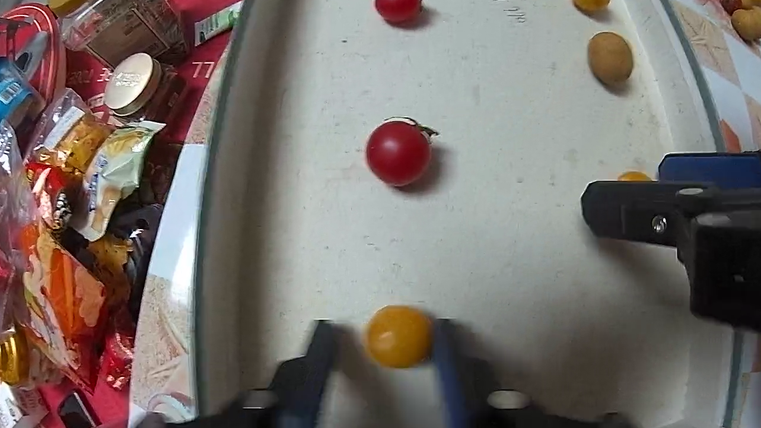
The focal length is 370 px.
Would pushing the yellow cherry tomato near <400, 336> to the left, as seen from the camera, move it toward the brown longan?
No.

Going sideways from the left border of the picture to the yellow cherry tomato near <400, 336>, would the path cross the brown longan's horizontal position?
No.

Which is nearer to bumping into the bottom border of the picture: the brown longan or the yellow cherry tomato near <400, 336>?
The yellow cherry tomato.

